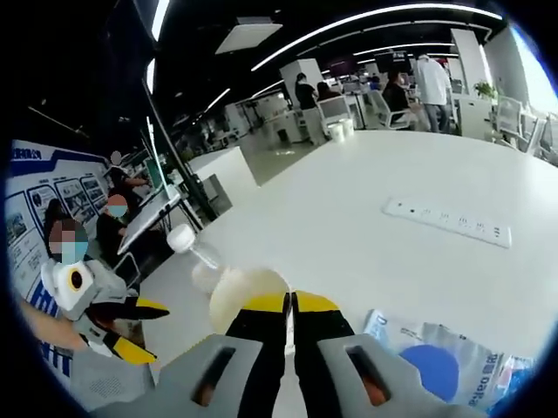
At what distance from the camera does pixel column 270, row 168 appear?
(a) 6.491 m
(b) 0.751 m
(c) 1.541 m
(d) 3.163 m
d
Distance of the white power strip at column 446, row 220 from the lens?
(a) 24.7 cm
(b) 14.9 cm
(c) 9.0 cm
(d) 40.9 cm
a
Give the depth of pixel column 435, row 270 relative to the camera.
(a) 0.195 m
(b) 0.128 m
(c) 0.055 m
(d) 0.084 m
a
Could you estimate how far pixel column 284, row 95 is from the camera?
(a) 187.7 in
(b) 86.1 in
a
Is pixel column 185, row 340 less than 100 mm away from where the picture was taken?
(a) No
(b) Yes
a
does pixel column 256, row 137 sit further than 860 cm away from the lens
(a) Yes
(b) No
b
